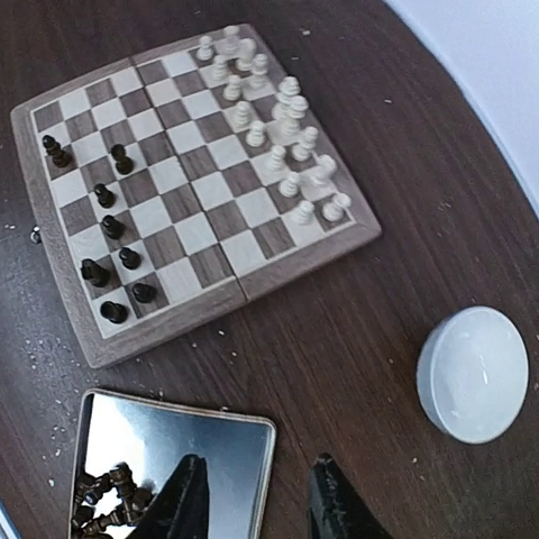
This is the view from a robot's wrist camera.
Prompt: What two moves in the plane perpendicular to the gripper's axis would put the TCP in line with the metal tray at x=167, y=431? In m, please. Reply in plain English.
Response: The sideways and vertical offset from the gripper's axis to the metal tray at x=167, y=431 is 0.073 metres to the left and 0.164 metres down.

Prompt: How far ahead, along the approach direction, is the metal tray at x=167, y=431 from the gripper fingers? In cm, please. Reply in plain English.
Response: The approach-axis offset between the TCP and the metal tray at x=167, y=431 is 15.7 centimetres.

